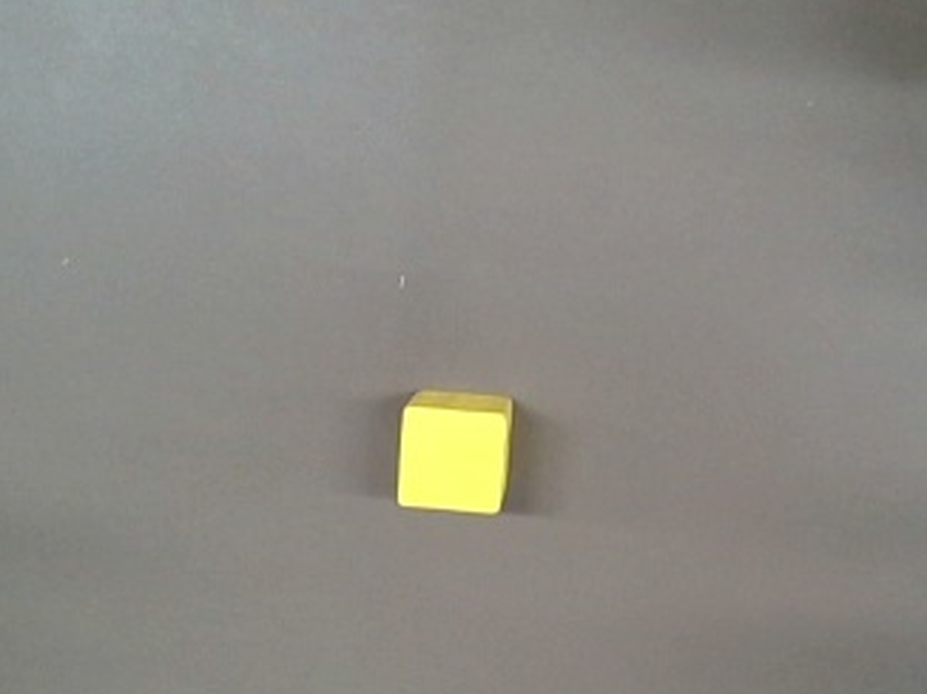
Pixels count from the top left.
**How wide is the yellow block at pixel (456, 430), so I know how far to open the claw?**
50mm

